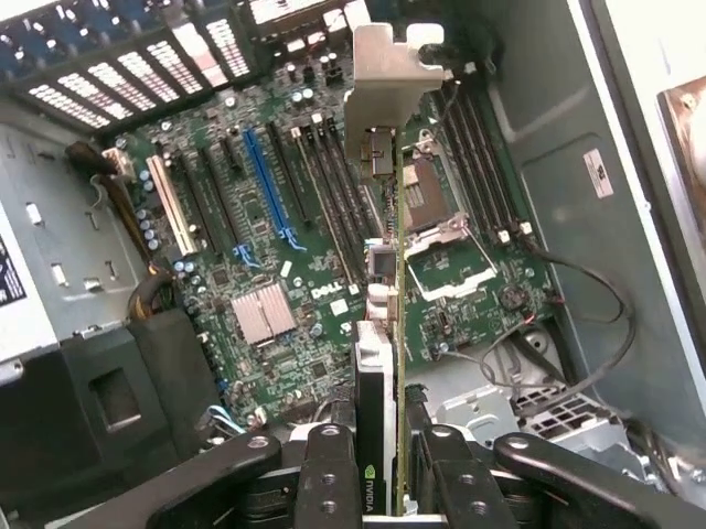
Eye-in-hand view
Quick check: how far is the silver bracket located at (392, 76) from the green motherboard located at (277, 230)? Give it in inches. about 10.8 in
Quick check: how far is the point at (280, 112) from the point at (414, 162)? Give it in inches. about 4.8 in
Quick check: how far is the point at (249, 320) from the point at (303, 150)? Give it in inches. about 6.0 in
Quick check: how far is the point at (463, 324) from the point at (481, 138)? Give it in inches. about 6.5 in
How far into the scene is the silver bracket located at (392, 76), counting from the camera? Give it in inches. about 4.5 in
camera to the green motherboard located at (277, 230) distance pls
Give it in inches. about 14.8 in
